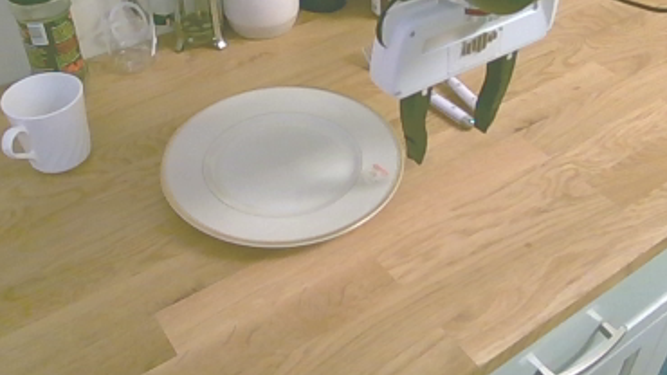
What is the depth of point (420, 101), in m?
0.65
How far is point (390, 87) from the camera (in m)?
0.60
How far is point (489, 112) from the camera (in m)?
0.72
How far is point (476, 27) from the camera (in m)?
0.63
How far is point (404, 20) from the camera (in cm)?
57.8
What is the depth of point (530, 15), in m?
0.66
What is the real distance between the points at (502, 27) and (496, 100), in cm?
9.5
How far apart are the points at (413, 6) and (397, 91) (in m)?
0.07
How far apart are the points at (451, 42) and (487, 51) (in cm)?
5.3
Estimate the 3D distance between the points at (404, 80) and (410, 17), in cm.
5.7
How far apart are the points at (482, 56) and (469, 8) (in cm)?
6.5
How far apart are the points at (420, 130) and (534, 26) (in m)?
0.15
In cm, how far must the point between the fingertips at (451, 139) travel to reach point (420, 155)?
4.9
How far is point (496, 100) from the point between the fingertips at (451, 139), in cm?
6.0
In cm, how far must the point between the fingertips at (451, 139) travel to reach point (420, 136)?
6.4
